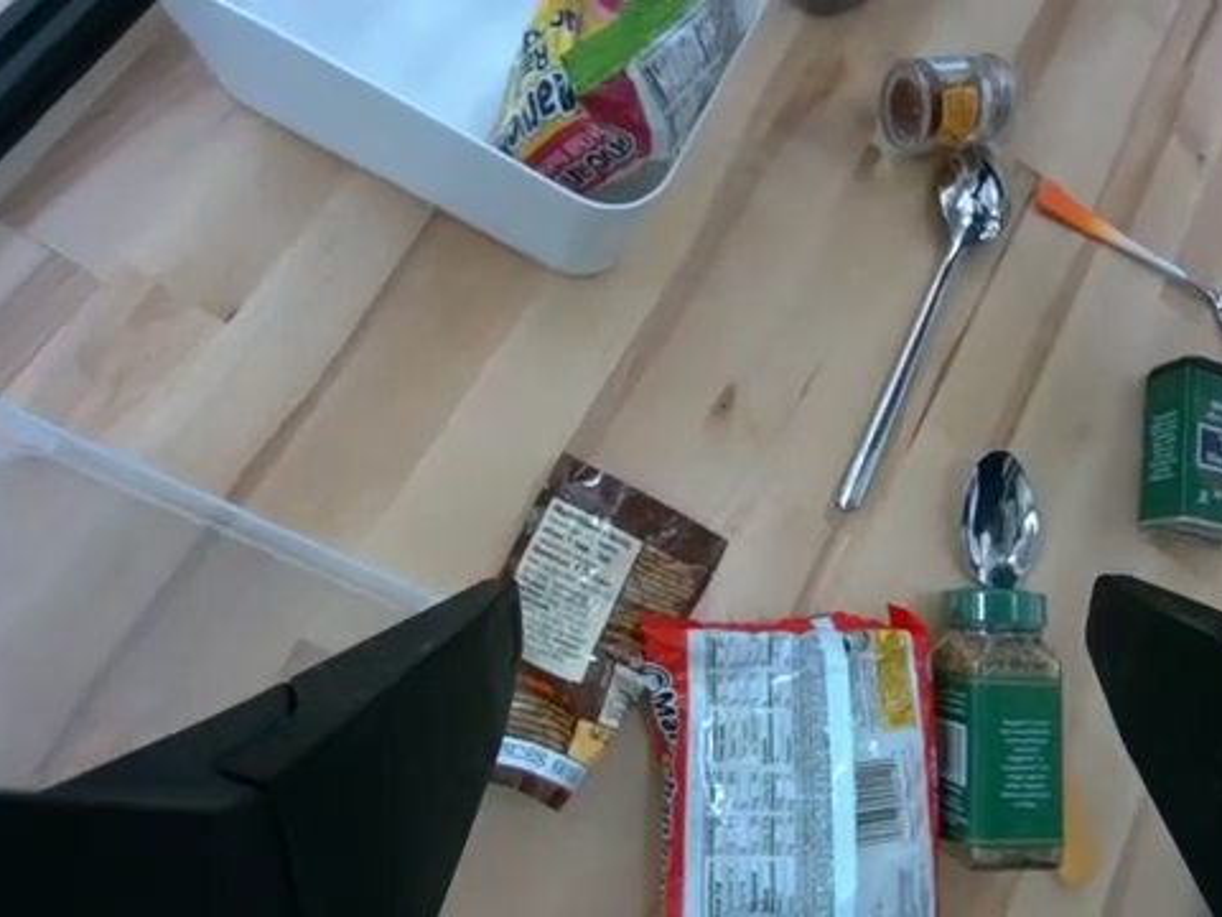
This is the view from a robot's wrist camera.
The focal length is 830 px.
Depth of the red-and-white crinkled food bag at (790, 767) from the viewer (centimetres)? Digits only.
30.4

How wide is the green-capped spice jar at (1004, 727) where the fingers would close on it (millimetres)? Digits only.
48

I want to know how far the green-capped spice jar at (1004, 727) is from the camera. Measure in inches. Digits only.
12.6

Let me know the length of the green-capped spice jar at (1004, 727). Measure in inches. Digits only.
4.1

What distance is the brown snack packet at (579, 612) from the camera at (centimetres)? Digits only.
31.5

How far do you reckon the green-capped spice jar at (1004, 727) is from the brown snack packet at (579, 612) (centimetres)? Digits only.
17.1

